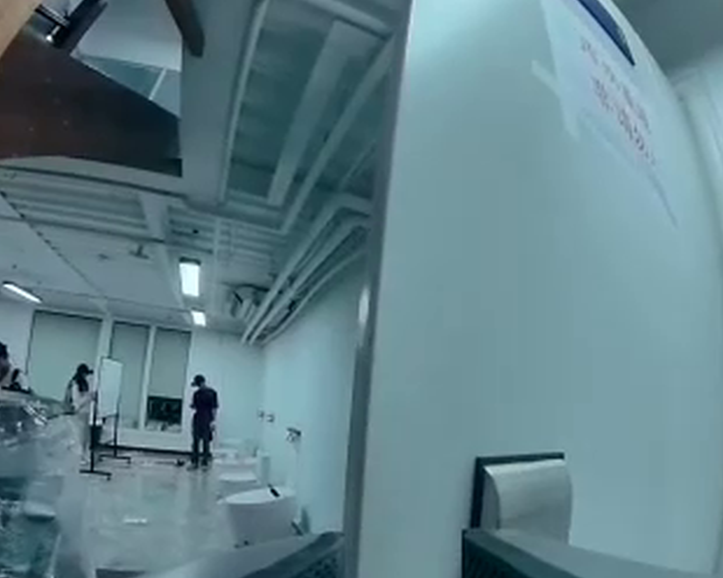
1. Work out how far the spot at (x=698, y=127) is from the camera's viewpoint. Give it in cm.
The spot at (x=698, y=127) sits 66.6 cm from the camera.
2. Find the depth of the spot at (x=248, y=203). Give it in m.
From the viewpoint of this photo, the spot at (x=248, y=203) is 2.354 m away.
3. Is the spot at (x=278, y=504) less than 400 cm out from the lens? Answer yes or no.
yes
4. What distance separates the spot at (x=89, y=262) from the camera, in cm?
The range from the camera to the spot at (x=89, y=262) is 312.0 cm.
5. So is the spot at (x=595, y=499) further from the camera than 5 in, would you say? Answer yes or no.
yes
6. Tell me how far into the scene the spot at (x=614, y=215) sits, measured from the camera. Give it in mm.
From where the picture was taken, the spot at (x=614, y=215) is about 263 mm away.
